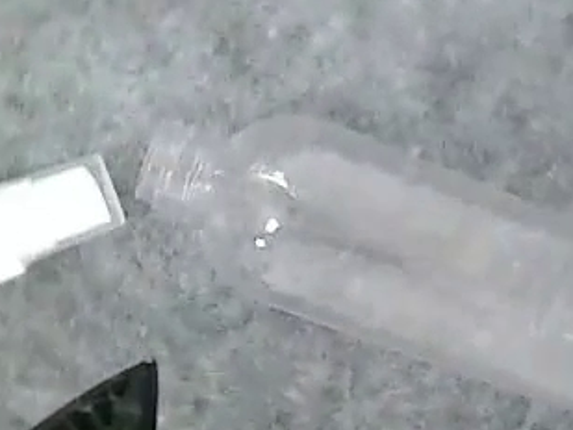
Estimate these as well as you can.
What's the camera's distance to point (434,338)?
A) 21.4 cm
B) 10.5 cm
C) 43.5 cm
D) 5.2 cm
A) 21.4 cm
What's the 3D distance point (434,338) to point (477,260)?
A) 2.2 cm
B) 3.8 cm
A) 2.2 cm
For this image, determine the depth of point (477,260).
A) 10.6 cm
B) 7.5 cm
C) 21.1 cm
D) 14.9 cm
C) 21.1 cm
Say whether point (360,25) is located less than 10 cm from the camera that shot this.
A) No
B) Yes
A) No
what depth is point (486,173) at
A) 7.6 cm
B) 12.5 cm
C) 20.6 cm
C) 20.6 cm
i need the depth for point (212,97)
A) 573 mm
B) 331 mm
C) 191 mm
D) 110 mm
C) 191 mm
